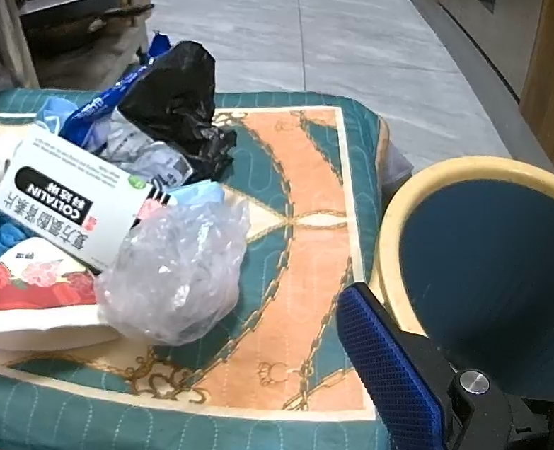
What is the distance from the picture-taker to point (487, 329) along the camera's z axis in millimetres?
461

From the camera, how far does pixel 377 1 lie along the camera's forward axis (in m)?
1.429

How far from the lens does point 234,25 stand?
1232mm

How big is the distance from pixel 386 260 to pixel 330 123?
0.202 meters

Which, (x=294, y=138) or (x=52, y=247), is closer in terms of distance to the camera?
(x=52, y=247)

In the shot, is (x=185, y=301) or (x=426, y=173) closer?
(x=185, y=301)

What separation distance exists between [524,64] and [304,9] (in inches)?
33.71

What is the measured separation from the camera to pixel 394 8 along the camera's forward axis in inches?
54.55

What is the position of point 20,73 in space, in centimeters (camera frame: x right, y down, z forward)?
(-33.7, -20.2, 48.5)

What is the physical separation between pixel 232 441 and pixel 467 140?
0.796 m

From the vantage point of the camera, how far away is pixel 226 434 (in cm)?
23.3

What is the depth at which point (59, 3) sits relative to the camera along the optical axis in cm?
81.7

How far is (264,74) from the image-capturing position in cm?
100.9

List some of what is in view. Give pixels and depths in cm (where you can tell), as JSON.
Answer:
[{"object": "box", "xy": [69, 200], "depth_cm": 28.0}, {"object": "clear bag", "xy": [175, 264]}]

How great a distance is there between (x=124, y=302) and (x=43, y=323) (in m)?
0.055

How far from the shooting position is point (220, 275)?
0.255m

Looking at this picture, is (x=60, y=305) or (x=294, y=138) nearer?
(x=60, y=305)

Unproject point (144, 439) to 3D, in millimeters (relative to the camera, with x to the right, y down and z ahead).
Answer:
(-69, 127, 225)
